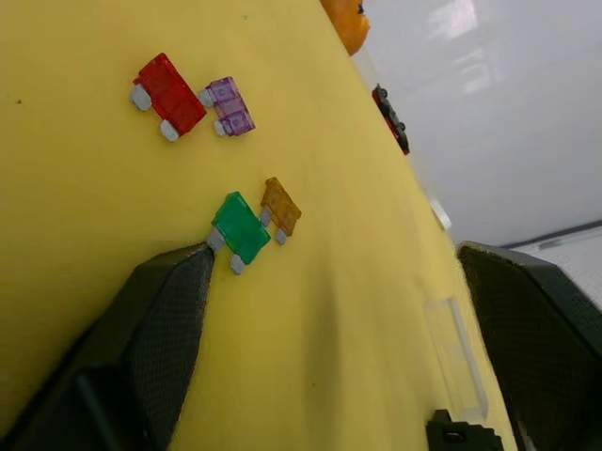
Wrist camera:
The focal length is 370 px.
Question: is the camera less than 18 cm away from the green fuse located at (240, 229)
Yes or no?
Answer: yes

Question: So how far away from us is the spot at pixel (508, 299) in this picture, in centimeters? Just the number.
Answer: 7.6

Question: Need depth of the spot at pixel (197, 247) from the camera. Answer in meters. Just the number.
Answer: 0.092

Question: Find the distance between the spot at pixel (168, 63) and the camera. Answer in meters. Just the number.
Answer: 0.101

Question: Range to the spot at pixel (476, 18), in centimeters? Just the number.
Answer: 83.3

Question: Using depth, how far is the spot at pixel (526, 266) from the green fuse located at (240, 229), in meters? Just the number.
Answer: 0.076

